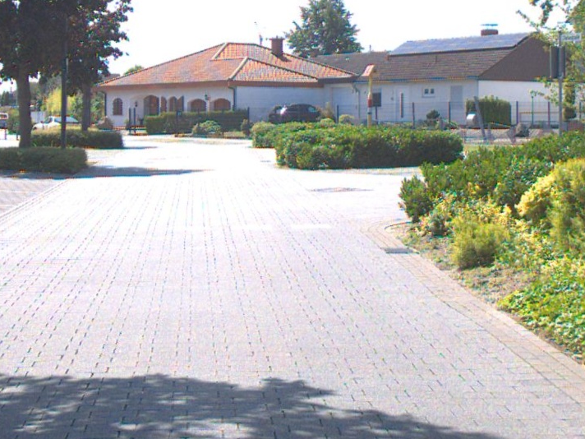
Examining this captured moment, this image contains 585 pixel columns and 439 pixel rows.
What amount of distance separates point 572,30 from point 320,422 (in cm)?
2124

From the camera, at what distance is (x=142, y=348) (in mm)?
8622

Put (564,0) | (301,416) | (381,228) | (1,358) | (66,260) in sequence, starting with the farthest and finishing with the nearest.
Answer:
1. (564,0)
2. (381,228)
3. (66,260)
4. (1,358)
5. (301,416)

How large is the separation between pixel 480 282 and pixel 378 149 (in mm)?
23026

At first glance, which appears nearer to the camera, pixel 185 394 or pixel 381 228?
pixel 185 394

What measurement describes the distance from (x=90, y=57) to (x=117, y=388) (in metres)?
52.0

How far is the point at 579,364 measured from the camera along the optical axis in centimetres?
819

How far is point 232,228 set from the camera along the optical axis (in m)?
16.8

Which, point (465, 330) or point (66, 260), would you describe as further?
point (66, 260)

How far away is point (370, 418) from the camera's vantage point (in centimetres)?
677

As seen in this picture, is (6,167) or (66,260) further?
(6,167)

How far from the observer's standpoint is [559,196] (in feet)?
40.6

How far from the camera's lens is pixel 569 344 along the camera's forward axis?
8788 mm

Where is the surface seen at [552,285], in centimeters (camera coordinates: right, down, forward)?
(202, 48, 1055)

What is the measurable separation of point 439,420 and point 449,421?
0.11 m

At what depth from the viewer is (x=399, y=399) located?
23.8 ft

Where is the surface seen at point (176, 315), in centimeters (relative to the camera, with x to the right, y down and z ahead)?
(-87, 68, 1001)

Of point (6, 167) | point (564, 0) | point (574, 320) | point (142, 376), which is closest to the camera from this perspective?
point (142, 376)

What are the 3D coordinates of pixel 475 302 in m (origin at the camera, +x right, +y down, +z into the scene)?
(1.45, 0.63, 10.73)

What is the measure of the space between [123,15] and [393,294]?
49.2m

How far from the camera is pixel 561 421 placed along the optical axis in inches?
270

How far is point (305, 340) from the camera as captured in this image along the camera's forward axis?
8895mm

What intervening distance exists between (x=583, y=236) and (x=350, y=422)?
5703mm
